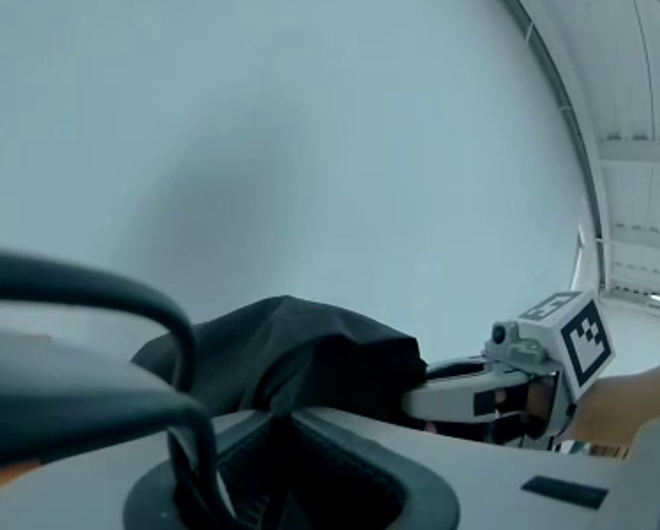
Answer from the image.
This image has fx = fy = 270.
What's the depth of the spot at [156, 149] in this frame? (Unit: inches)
13.3 in
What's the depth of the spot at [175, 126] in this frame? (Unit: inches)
13.8 in
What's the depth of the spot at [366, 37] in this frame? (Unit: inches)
21.2 in
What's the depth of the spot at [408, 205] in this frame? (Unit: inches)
25.9 in
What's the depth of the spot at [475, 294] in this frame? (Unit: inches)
35.7 in
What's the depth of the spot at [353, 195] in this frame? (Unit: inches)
22.1 in
